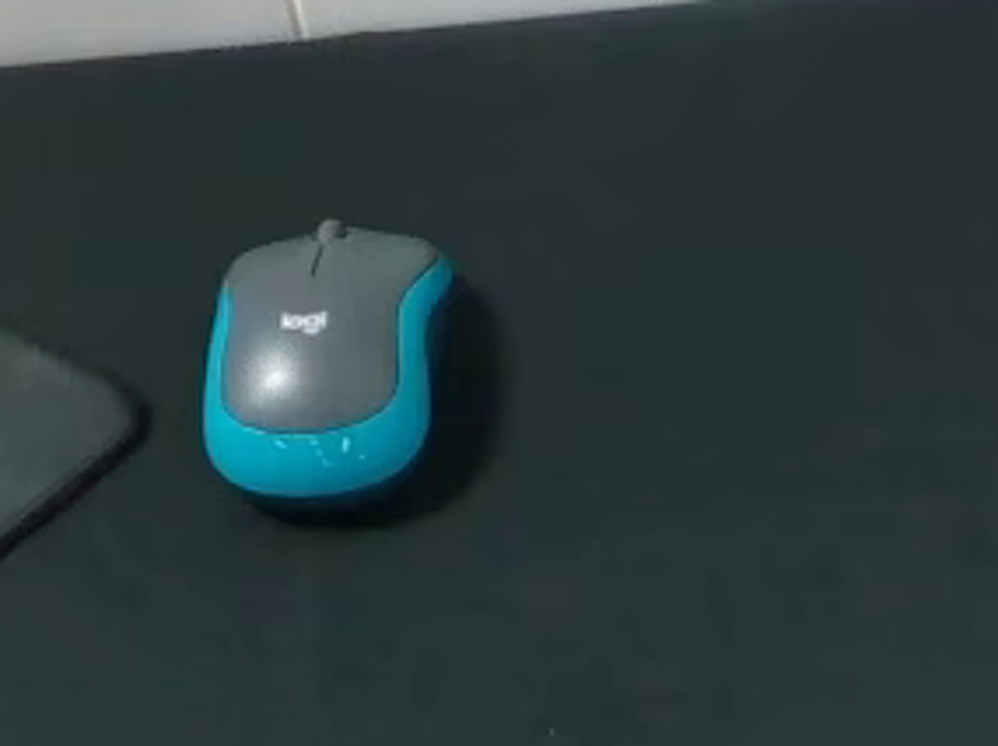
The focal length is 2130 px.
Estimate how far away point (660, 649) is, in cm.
47.0
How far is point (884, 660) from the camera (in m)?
0.46
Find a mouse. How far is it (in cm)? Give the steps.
Location: (327, 320)
Edges: (213, 346), (431, 381)
Apparent size = √((431 − 213)² + (381 − 346)²) = 221 px
True size ≈ 5.3 cm
Distance from the camera = focal length × true size ÷ apparent size = 2130 × 5.3 ÷ 221 = 51.1 cm
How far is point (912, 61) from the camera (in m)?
0.62
